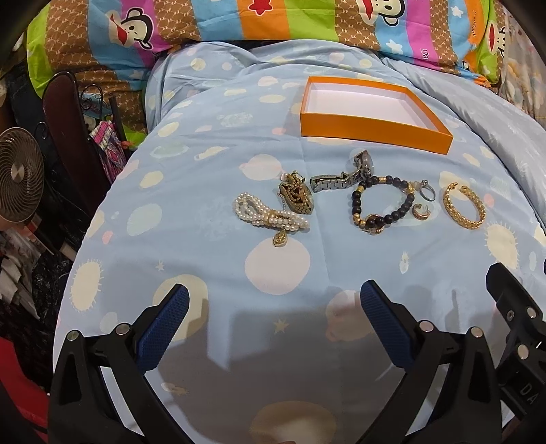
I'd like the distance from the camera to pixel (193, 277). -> 14.9 centimeters.
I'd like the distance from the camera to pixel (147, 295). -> 14.3 centimeters.
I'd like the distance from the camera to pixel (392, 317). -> 7.3 centimeters.
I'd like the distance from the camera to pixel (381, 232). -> 15.2 centimeters.
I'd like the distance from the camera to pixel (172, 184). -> 22.1 centimeters.
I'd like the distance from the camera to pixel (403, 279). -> 12.5 centimeters.
